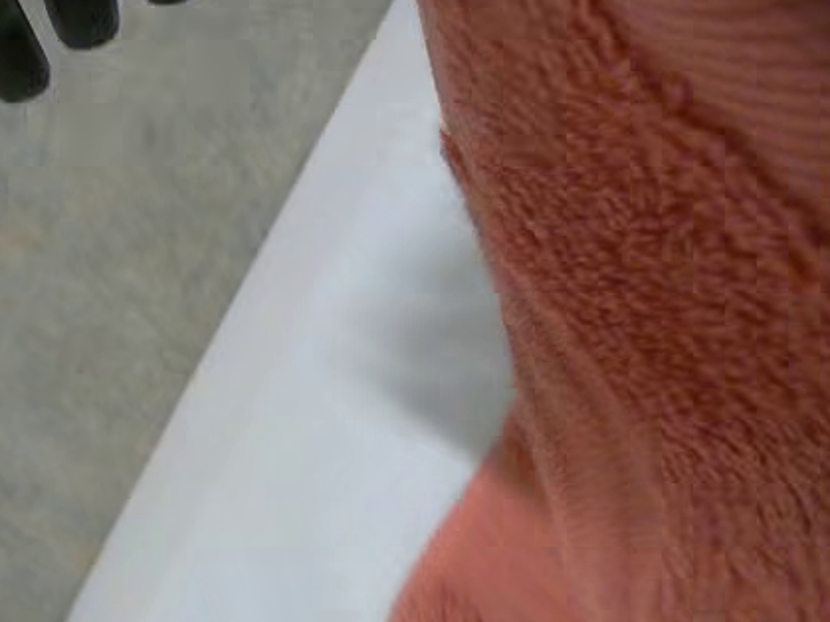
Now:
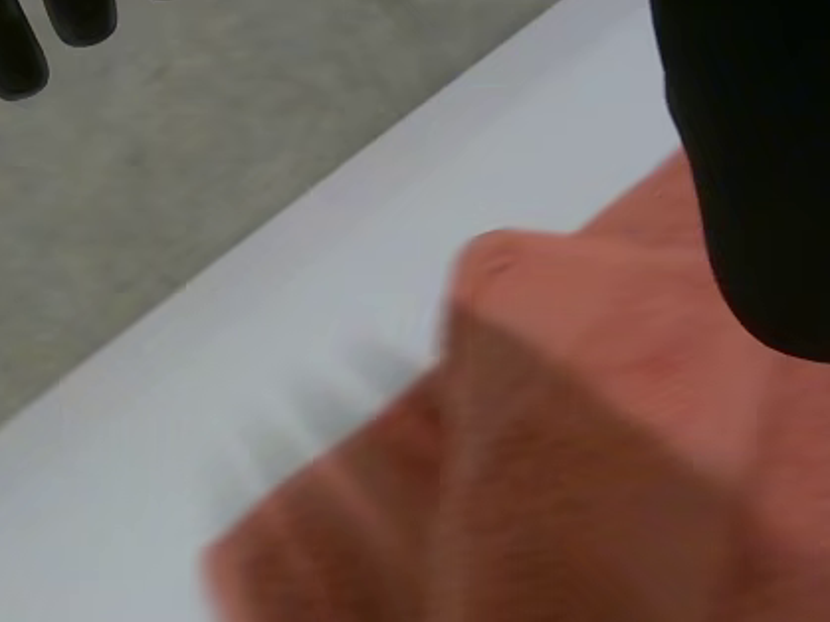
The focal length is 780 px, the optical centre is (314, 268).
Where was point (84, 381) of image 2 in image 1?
[205, 391]
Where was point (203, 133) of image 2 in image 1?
[207, 69]
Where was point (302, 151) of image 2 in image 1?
[322, 39]
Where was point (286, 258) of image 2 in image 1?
[363, 154]
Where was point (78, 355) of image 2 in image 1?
[186, 367]
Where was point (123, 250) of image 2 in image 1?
[181, 234]
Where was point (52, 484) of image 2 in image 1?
[222, 519]
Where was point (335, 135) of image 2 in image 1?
[351, 5]
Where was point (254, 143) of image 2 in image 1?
[267, 54]
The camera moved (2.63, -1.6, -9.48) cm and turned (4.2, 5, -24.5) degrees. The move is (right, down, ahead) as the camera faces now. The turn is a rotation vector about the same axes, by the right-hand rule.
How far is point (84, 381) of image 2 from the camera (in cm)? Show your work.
Same point in image 1: (205, 391)
Lens distortion: small
Corrected for the turn = (205, 391) rotated by (-4.2, -5, 24.5) degrees = (80, 379)
Shift in x = 80 - 84 = -4 px, too small to triangulate
Estimated depth ≈ 55.8 cm
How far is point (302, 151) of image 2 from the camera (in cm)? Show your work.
Same point in image 1: (322, 39)
Lens distortion: small
Corrected for the turn = (322, 39) rotated by (-4.2, -5, 24.5) degrees = (337, 108)
Shift in y = 108 - 151 = -43 px
Pixels from centre = 108 - 268 = -160 px
Depth = (focal length * move down - pixels from centre * move ahead) / shift = (780 * (-1.6) - (-160) * (-9.48)) / (-43) = (-1248 - 1516.8) / (-43) = -2764.8 / (-43) = 64.3 cm
